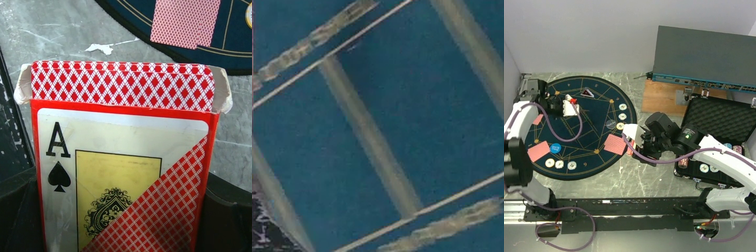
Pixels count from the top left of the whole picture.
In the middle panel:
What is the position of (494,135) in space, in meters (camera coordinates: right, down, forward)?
(0.049, 0.004, 0.261)

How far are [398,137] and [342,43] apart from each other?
5.3 cm

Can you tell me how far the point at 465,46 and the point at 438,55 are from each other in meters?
0.01

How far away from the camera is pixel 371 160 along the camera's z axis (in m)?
0.28

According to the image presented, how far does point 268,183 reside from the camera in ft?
0.98

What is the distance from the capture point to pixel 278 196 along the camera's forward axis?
0.30 metres

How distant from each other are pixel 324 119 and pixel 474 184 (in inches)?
3.06

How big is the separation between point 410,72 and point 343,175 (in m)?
0.06

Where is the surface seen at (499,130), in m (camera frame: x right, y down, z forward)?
(0.051, 0.002, 0.260)

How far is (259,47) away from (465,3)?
10.6 centimetres

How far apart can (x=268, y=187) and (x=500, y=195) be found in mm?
117

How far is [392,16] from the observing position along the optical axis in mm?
271

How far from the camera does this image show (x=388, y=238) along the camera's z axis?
11.06 inches

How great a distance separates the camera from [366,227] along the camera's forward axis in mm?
284

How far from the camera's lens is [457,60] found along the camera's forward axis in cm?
26.3

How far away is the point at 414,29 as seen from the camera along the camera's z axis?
0.877ft

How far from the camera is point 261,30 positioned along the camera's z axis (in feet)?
0.96

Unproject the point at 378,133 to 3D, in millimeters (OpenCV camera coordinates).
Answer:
(-1, 4, 278)
